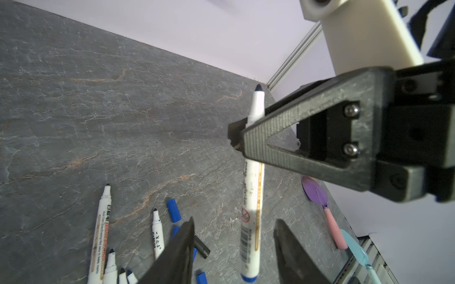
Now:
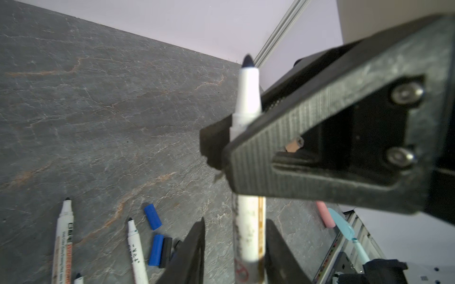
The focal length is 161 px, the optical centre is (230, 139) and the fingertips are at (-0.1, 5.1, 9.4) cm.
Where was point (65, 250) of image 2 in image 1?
[104, 227]
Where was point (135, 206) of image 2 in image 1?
[159, 199]
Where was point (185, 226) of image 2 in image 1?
[200, 224]
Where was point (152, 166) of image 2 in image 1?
[176, 166]
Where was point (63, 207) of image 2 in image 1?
[104, 191]
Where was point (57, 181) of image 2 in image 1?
[100, 169]
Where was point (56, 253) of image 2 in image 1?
[97, 228]
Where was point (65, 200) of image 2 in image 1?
[106, 185]
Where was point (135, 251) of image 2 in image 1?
[158, 238]
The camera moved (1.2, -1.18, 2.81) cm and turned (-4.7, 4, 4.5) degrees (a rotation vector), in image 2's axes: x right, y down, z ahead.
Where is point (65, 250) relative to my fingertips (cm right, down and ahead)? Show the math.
Same point in image 1: (104, 227)
Lens distortion: small
Corrected for the turn = (104, 227) rotated by (4.7, -4, -4.5) degrees = (98, 225)
Shift in x = 98 - 65 = 33 px
Pixels from centre = 98 - 230 = -132 px
Depth = (focal length * move right - pixels from centre * move ahead) / shift = (161 * 1.2 - (-132) * 2.81) / 33 = (193.2 - (-370.92)) / 33 = 564.12 / 33 = 17.1 cm
Right of the camera: about -17.7 cm
Down from the camera: about 11.1 cm
From the fingertips = (right, down, depth) - fingertips = (-17.7, 11.1, 17.1) - (-0.1, 5.1, 9.4) = (-17.6, 6.0, 7.7) cm
Is that point where the fingertips would close? no
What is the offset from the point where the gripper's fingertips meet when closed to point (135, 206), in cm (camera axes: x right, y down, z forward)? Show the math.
Same point in image 1: (159, 199)
Lens distortion: small
Corrected for the turn = (159, 199) rotated by (4.7, -4, -4.5) degrees = (152, 192)
Shift in x = 152 - 135 = 17 px
Pixels from centre = 152 - 230 = -78 px
Depth = (focal length * move right - pixels from centre * move ahead) / shift = (161 * 1.2 - (-78) * 2.81) / 17 = (193.2 - (-219.18)) / 17 = 412.38 / 17 = 24.3 cm
Right of the camera: about -14.5 cm
Down from the camera: about 9.5 cm
From the fingertips = (right, down, depth) - fingertips = (-14.5, 9.5, 24.3) - (-0.1, 5.1, 9.4) = (-14.4, 4.4, 14.9) cm
Is that point where the fingertips would close? no
